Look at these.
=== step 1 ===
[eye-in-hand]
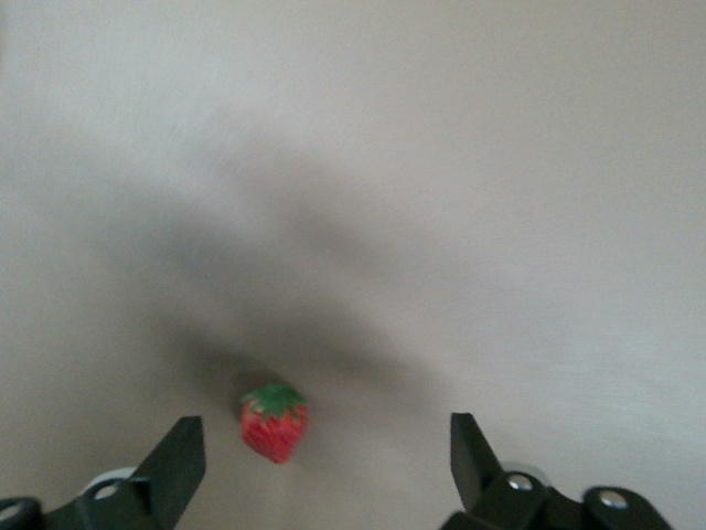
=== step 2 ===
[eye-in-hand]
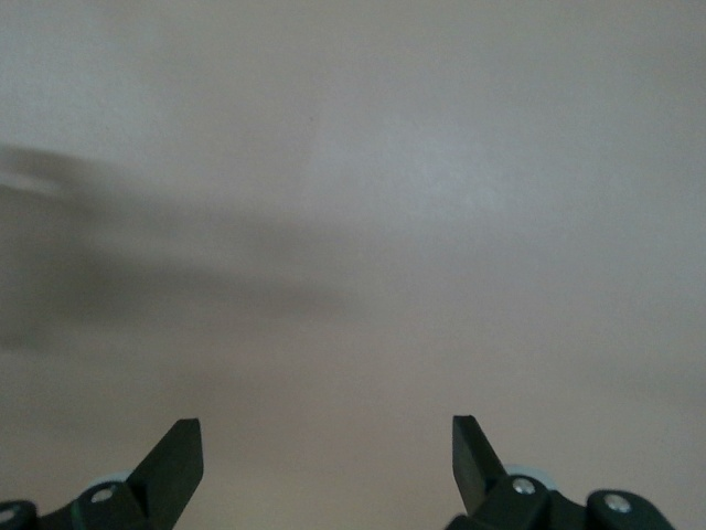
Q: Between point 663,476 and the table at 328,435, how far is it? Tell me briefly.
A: About 459 mm, straight-line.
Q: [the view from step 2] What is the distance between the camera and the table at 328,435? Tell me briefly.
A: Depth: 576 mm.
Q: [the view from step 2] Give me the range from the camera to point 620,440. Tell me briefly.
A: About 568 mm.
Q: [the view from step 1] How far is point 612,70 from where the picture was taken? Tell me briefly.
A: Roughly 212 mm from the viewpoint.
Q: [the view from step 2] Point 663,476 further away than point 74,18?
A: yes
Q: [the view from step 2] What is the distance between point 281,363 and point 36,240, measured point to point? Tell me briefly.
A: Around 347 mm, point to point.
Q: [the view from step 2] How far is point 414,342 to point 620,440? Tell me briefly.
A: Around 311 mm.
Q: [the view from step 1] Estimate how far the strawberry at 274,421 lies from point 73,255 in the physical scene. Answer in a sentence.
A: That's roughly 149 mm.
